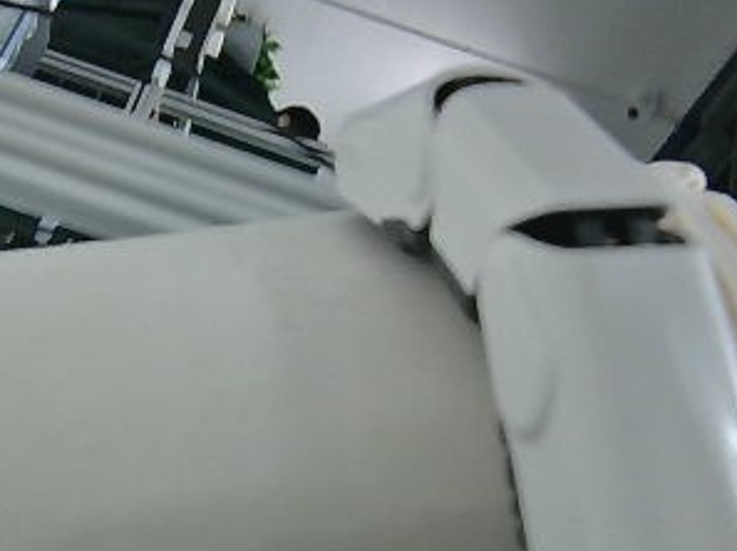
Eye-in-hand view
Question: Depth to pixel 366,172, please. Report lengths in mm.
Answer: Approx. 135 mm.

Question: Estimate the true distance between pixel 676,179 and pixel 98,219. Report lengths in mm.
Answer: Approx. 511 mm.

Question: please estimate depth for pixel 26,103
Report lengths in mm.
Answer: Approx. 584 mm.

Question: ok so pixel 715,423 and pixel 676,179, which one is further away from the camera in this shot
Answer: Pixel 676,179.

Question: Say whether pixel 509,167 sits closer to the lens than pixel 98,219 does. Reply YES or NO.
Answer: YES.

Question: What distance is pixel 398,510 from the camera at? Report lengths in mm.
Answer: Approx. 119 mm.

